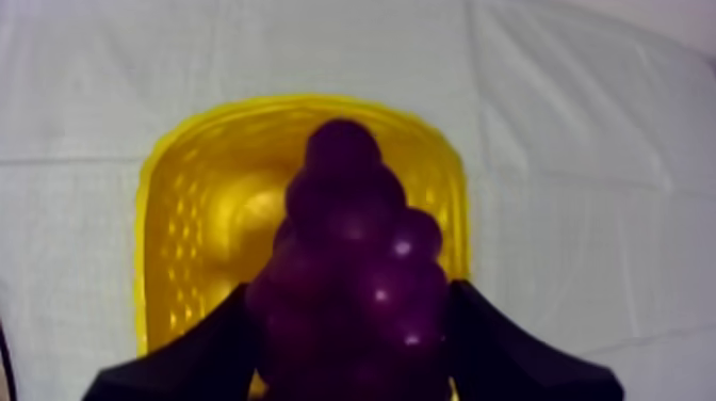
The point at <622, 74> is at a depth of 39 centimeters.
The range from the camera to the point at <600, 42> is 39 centimeters.
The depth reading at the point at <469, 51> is 36 centimeters.
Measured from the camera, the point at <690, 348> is 37 centimeters away.
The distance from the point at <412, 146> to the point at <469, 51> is 17 centimeters.
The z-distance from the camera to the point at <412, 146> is 24 centimeters.
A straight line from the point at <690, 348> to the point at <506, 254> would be 31 centimeters long.
